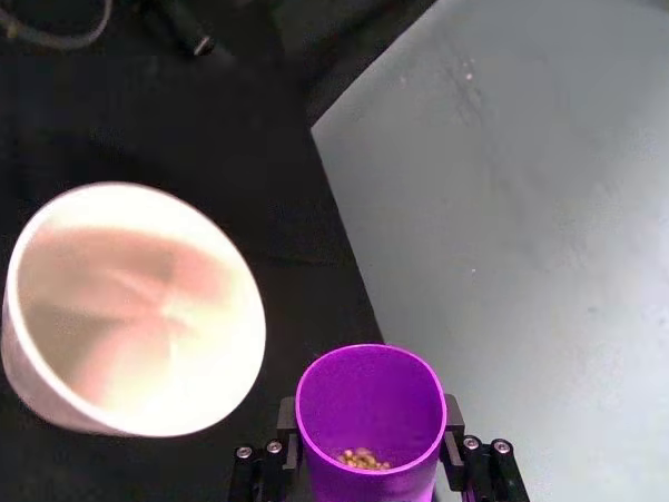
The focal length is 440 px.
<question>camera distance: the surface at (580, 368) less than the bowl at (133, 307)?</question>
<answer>Nope.</answer>
